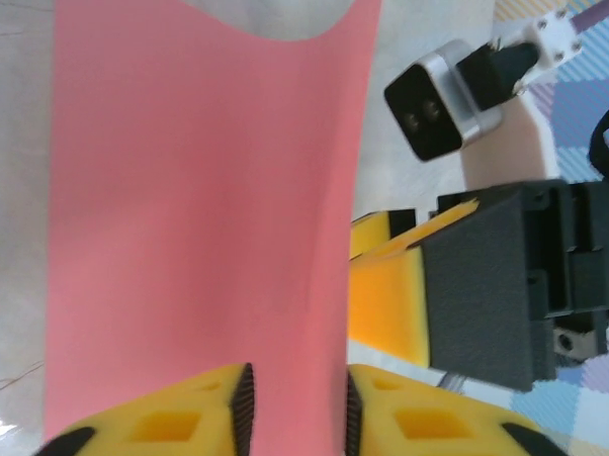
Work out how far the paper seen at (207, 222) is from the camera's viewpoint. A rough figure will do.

15 cm

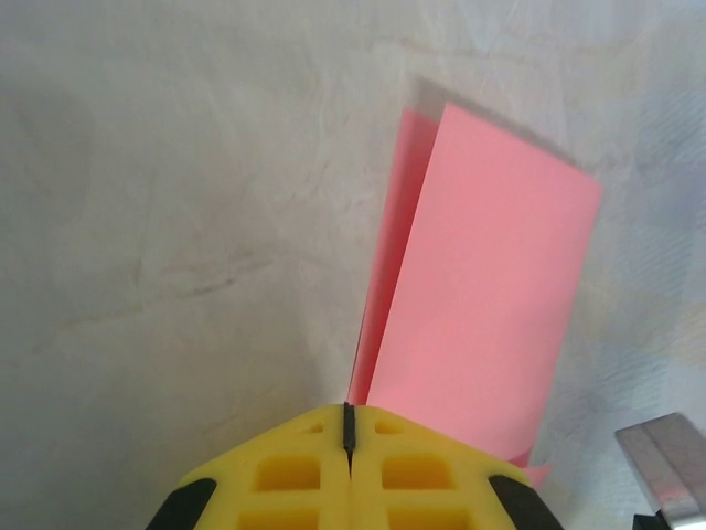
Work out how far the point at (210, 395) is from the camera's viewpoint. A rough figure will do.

8 cm

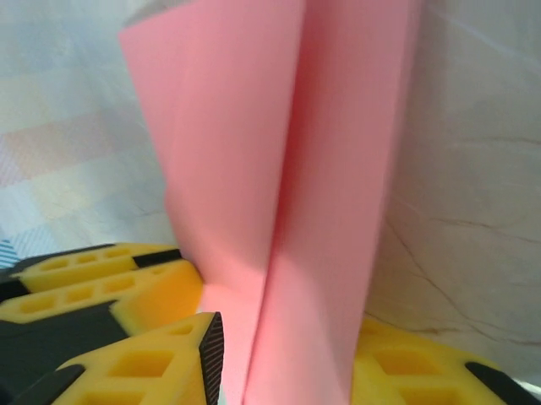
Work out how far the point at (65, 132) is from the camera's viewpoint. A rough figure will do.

18 cm

